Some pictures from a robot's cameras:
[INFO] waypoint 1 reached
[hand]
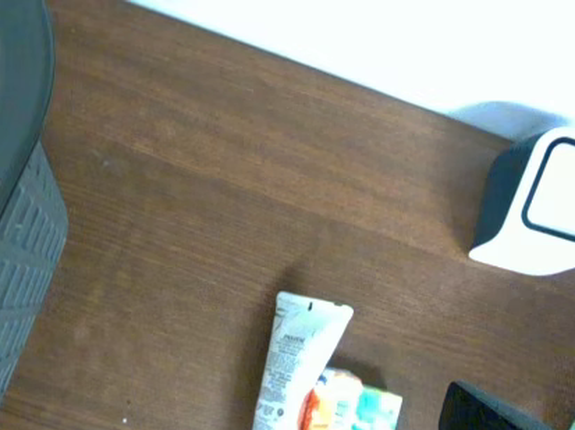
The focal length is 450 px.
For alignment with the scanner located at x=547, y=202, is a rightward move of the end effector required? yes
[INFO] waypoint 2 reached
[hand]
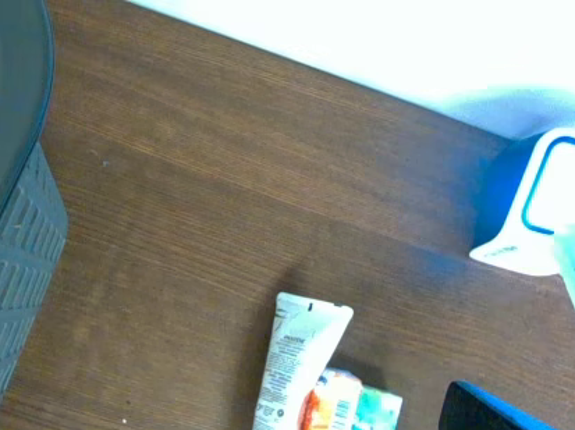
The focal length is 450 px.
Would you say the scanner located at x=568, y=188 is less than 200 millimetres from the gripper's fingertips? no
